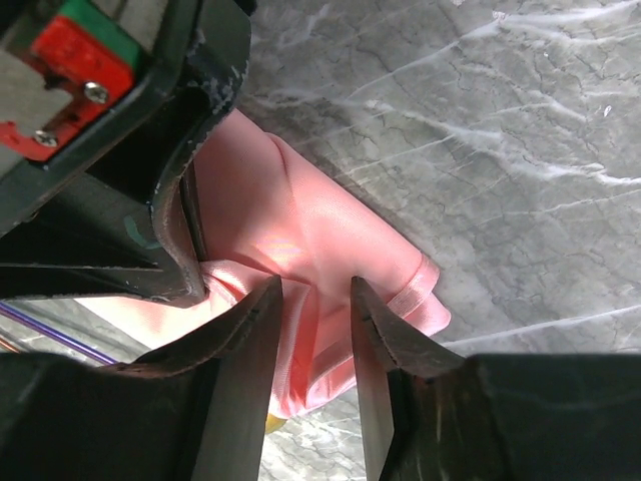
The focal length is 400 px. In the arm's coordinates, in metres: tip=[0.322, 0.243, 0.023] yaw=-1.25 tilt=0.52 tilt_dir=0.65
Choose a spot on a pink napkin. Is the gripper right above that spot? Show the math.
Pink napkin: at (276, 217)
Spot straight below the gripper: (314, 286)
Gap right in the image ≈ -0.012 m
Gap up in the image ≈ 0.027 m
Image right, in the arm's axes = (cos(yaw), sin(yaw)) = (cos(-1.25), sin(-1.25)) = (0.315, -0.949)
Image up, in the arm's axes = (-sin(yaw), cos(yaw)) = (0.949, 0.315)
Move = gap right × image right + gap up × image up = -0.012 × (0.315, -0.949) + 0.027 × (0.949, 0.315) = (0.022, 0.020) m
Target = tip + move = (0.322, 0.243) + (0.022, 0.020) = (0.344, 0.263) m
Distance to move = √(0.022² + 0.020²) = 0.030 m
Lined up (within 0.02 m)? 0.030 ≥ 0.02, so no
